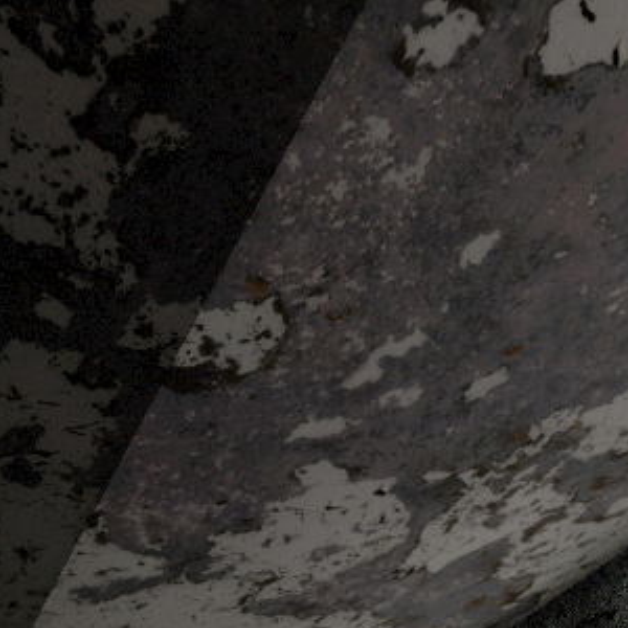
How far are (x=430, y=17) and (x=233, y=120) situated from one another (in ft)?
2.78

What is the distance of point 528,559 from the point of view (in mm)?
8733

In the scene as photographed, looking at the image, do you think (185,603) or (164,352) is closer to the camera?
(164,352)

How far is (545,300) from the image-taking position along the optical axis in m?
4.62

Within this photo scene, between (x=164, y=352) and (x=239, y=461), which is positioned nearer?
(x=164, y=352)

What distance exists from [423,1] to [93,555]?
3834 mm

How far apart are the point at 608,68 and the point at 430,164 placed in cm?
90

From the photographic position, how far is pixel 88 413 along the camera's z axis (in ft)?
11.5

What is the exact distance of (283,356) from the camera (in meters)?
3.89

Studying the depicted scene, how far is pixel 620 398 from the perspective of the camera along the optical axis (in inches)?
244

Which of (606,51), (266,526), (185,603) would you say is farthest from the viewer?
(185,603)

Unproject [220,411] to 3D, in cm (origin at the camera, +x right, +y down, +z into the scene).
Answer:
(-57, 61, 398)

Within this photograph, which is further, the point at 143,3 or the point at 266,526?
the point at 266,526

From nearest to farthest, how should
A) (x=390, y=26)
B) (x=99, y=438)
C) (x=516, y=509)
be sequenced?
1. (x=390, y=26)
2. (x=99, y=438)
3. (x=516, y=509)

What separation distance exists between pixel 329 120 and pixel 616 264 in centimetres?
255

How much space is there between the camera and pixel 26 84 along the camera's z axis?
7.84ft

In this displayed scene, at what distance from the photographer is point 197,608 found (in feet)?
18.9

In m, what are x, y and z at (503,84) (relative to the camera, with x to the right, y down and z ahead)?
(0.81, -0.95, 3.31)

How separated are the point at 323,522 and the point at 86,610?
83.2 inches

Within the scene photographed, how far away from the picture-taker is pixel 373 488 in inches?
217

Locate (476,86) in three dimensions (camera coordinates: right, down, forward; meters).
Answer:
(0.68, -0.93, 3.25)

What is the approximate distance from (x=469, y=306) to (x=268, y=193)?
1736 millimetres

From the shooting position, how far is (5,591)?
4308mm
